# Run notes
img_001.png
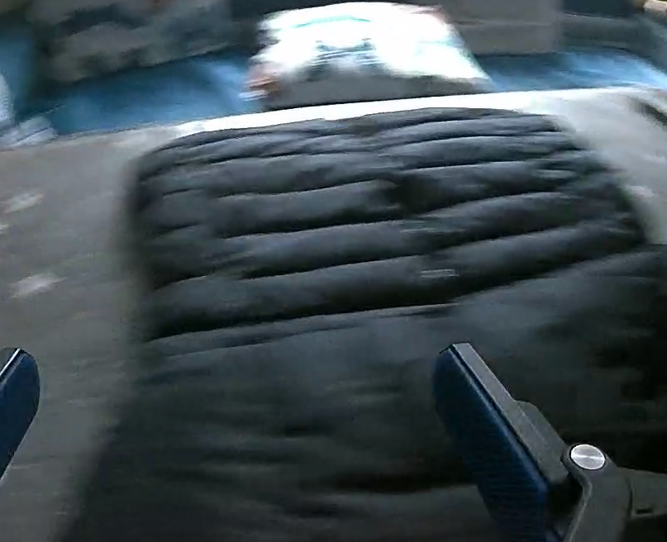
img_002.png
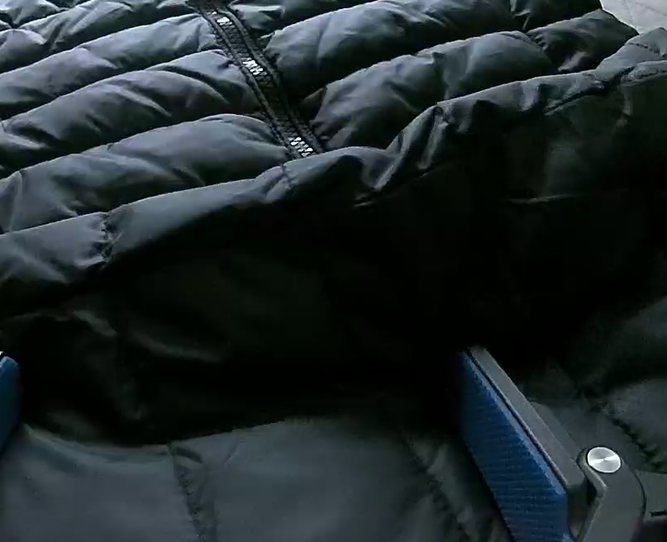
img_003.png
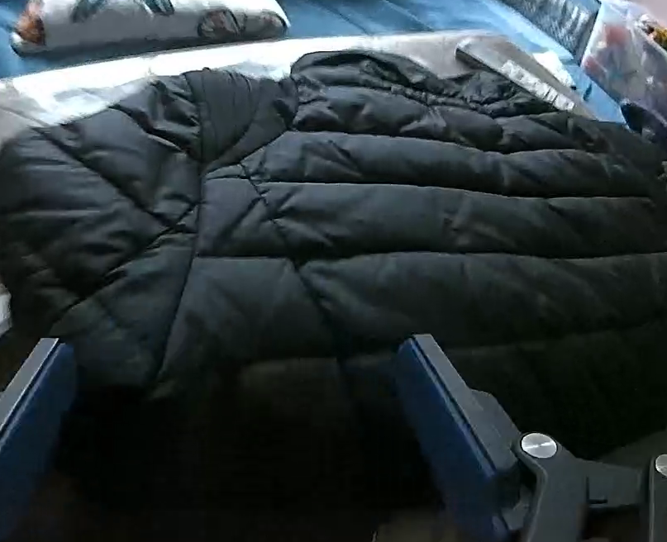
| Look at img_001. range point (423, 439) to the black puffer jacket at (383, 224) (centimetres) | 18.6 |
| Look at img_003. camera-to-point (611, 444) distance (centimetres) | 19.6 |
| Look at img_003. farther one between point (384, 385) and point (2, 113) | point (2, 113) |
